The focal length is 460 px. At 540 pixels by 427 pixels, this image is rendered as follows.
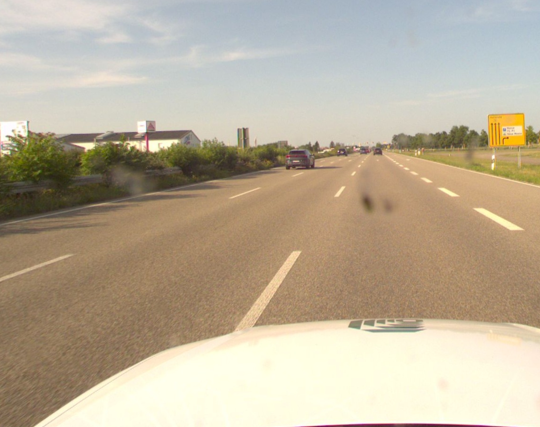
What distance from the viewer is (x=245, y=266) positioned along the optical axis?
21.3 ft

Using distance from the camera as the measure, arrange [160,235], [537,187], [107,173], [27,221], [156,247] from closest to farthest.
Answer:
1. [156,247]
2. [160,235]
3. [27,221]
4. [537,187]
5. [107,173]

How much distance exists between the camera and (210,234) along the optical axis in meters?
9.20

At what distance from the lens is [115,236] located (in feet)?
31.2

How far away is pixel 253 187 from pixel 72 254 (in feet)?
40.5

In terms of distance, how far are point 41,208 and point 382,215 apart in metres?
9.27

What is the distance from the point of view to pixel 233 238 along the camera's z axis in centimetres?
855

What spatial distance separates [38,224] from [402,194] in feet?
32.2

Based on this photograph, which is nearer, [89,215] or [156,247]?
[156,247]

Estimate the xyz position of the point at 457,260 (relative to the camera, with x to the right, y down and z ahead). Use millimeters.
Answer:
(2549, 655, 5952)

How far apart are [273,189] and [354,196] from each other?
4.53 metres

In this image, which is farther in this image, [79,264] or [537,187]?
[537,187]

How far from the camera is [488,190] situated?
14.6m

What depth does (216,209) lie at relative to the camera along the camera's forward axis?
13.0 meters

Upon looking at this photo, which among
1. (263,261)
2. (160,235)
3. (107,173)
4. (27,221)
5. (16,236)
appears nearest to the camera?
(263,261)

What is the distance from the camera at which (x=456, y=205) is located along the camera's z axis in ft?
37.1

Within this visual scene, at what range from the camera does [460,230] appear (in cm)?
798

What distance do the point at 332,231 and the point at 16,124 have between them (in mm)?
62446

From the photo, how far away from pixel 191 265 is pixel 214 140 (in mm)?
24877

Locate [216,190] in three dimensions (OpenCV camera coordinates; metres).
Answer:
(-1.95, -0.96, 19.37)

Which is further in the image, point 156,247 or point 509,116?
point 509,116

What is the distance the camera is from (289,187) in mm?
19319

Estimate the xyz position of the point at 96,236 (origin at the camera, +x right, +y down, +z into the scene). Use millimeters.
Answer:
(-3088, 345, 9754)
